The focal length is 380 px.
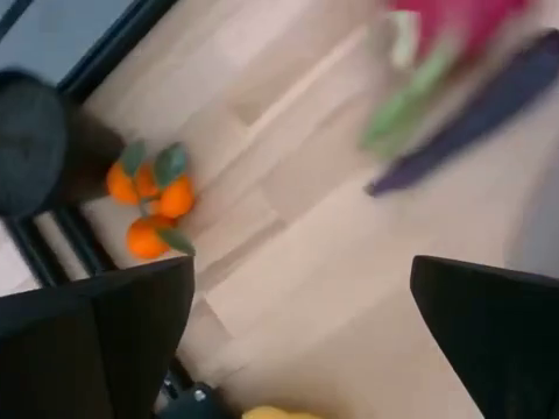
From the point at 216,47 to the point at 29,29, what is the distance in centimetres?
22.7

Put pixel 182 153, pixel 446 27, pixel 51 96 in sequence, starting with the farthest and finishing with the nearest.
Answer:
pixel 182 153, pixel 51 96, pixel 446 27

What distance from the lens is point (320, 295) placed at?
1.053ft

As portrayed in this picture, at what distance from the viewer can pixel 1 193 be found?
29.7cm

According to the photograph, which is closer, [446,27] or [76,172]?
[446,27]

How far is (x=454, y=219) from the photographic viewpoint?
297 millimetres

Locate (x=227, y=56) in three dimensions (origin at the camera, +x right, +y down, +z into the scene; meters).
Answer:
(-0.049, -0.143, 0.350)

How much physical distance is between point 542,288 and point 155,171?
315 mm

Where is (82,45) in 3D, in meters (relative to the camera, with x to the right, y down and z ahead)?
(-0.205, -0.170, 0.381)

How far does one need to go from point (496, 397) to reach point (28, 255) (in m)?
0.425

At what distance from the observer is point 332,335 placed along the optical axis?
1.040 ft

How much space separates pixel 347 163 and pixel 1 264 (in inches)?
15.10

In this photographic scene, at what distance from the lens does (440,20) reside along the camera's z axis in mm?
249

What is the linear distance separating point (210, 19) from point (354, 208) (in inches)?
8.84

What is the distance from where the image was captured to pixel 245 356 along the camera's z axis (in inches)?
13.18

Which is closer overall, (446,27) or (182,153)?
(446,27)

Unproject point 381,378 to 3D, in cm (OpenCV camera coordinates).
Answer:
(8.2, 13.7, 30.6)

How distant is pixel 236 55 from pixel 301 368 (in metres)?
0.286

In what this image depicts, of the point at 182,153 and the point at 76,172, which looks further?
the point at 182,153

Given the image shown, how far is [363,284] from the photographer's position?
12.30 inches

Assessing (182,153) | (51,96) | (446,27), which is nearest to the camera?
(446,27)

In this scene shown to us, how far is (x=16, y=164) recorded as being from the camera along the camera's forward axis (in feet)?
0.968

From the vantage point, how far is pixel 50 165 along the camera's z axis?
0.286 m
